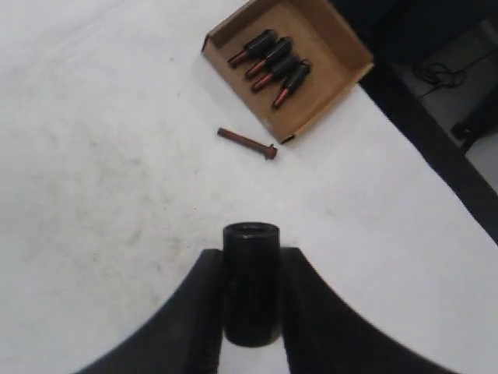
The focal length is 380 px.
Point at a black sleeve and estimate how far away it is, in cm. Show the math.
Pixel: (251, 288)
Endpoints: (251, 222), (251, 347)
Apparent span = 347 - 222 = 125 px
True span ≈ 3.5 cm
Depth = focal length · true span / apparent span = 380 · 3.5 / 125 = 10.6 cm
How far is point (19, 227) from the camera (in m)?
0.376
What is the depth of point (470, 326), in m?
0.500
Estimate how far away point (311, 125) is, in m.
0.494
